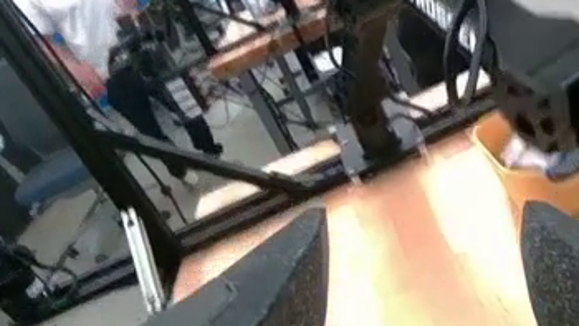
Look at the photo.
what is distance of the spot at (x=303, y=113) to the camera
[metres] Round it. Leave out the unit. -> 2.4
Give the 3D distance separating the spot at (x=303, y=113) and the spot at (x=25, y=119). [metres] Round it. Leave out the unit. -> 1.7
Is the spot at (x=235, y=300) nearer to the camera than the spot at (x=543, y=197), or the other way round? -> spot at (x=235, y=300)
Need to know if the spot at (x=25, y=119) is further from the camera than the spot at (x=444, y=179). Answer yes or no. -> yes
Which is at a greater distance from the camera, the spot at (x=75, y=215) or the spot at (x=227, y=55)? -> spot at (x=75, y=215)
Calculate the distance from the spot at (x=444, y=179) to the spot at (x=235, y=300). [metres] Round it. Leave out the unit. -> 0.7
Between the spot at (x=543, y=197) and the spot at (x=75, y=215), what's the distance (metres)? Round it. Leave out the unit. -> 3.4
